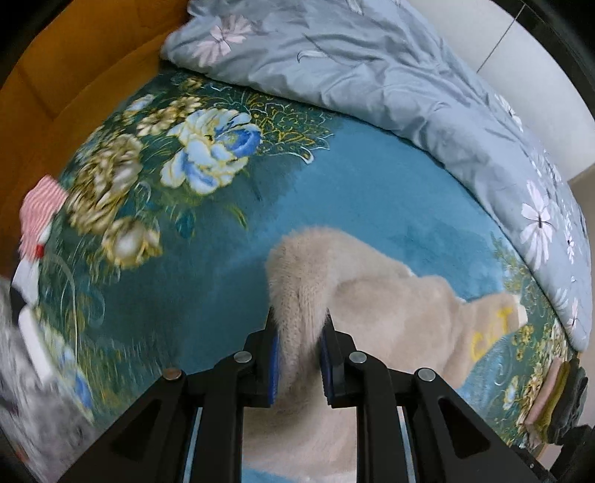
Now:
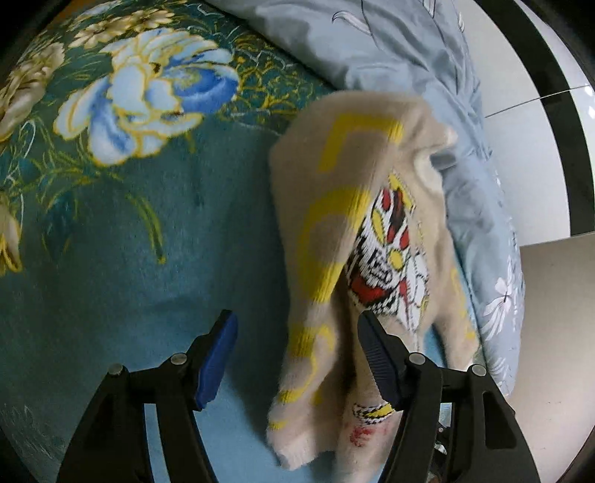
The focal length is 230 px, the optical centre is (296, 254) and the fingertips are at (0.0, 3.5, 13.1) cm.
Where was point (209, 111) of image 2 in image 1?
[250, 153]
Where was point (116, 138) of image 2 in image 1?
[206, 180]
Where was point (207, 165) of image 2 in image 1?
[258, 180]
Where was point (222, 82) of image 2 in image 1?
[251, 134]
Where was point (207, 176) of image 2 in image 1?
[259, 185]
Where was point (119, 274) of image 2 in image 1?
[223, 238]
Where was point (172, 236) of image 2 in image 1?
[249, 216]
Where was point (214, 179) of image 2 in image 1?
[264, 185]
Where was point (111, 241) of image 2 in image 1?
[217, 226]
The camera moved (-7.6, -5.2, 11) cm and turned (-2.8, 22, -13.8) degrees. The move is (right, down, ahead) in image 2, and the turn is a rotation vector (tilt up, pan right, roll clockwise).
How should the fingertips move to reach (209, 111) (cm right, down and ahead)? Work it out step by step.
In image 1: (250, 153)
Lens distortion: too large to triangulate
Estimated depth ~ 19.1 cm
Right of the camera ~ -9.0 cm
Down from the camera ~ -14.8 cm
From the fingertips = (right, down, depth) - fingertips = (-9.0, -14.8, 19.1) - (0.0, 3.5, 13.1) = (-9.0, -18.3, 6.0) cm
Would closing now pinch that exact spot? no
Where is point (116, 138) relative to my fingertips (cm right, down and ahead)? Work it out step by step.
In image 1: (206, 180)
Lens distortion: too large to triangulate
Estimated depth ~ 14.1 cm
Right of the camera ~ -16.5 cm
Down from the camera ~ -10.6 cm
From the fingertips = (right, down, depth) - fingertips = (-16.5, -10.6, 14.1) - (0.0, 3.5, 13.1) = (-16.5, -14.1, 1.0) cm
Would closing now pinch that exact spot? no
